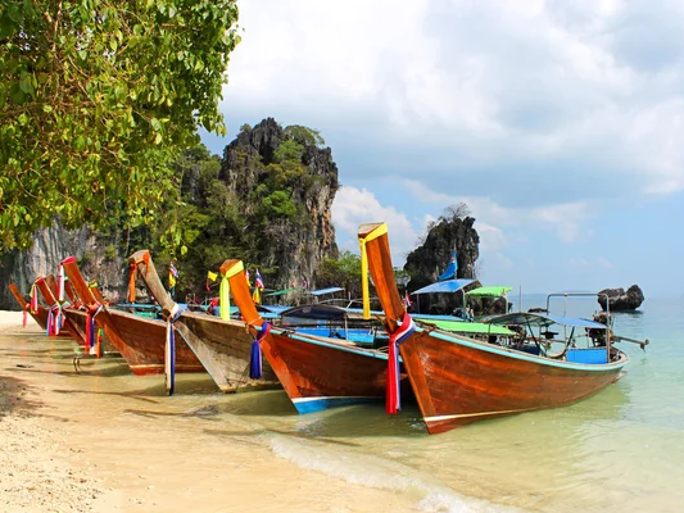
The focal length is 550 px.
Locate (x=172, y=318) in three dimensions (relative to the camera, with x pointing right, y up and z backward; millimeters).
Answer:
(-2684, -988, -8833)

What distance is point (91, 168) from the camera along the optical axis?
5.21 metres

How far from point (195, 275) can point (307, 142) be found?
1389cm

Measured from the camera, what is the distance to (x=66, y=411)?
774 cm

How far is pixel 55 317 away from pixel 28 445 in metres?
12.8

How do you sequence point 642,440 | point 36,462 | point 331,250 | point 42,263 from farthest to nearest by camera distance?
point 331,250
point 42,263
point 642,440
point 36,462

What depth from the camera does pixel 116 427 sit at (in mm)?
6791

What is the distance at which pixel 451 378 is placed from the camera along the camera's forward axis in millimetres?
7097

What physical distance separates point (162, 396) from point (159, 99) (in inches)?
236

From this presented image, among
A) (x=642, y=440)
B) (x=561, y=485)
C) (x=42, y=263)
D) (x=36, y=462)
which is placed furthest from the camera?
(x=42, y=263)

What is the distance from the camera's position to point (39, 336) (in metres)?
22.4

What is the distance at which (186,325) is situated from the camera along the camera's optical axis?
953cm

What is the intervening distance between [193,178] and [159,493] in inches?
1564

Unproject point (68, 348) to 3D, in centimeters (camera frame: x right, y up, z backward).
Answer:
(-889, -299, -1821)

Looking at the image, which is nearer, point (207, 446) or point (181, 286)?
point (207, 446)

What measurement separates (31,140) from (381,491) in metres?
4.85

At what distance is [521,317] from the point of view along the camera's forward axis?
418 inches

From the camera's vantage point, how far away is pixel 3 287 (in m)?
35.9

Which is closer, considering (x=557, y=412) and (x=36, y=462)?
(x=36, y=462)

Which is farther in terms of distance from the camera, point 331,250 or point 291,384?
point 331,250

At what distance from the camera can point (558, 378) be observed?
861 cm

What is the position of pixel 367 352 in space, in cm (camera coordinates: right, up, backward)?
(40, -150, -866)

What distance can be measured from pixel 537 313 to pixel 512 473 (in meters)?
6.03
